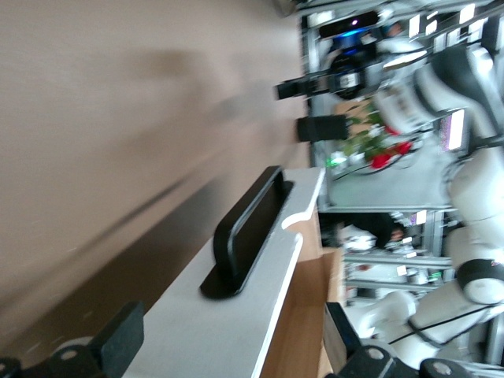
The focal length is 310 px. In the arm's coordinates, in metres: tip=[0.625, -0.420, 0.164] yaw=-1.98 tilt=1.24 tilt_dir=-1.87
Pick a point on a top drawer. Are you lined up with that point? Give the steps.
Top drawer: at (237, 315)
Spot straight below the gripper: (17, 282)
Offset right in the image ~ 0.023 m
Offset up in the image ~ -0.014 m
Image right, in the arm's axes = (cos(yaw), sin(yaw)) = (cos(-1.98), sin(-1.98)) = (-0.398, -0.917)
Image up, in the arm's axes = (-sin(yaw), cos(yaw)) = (0.917, -0.398)
Move = offset right * image right + offset up * image up = 0.023 * (-0.398, -0.917) + (-0.014) * (0.917, -0.398) = (-0.022, -0.016) m
Target = tip + move = (0.625, -0.420) + (-0.022, -0.016) = (0.603, -0.436) m
Length of the move = sqrt((-0.022)**2 + (-0.016)**2) = 0.027 m
Lined up (within 0.02 m)? 0.027 >= 0.02, so no
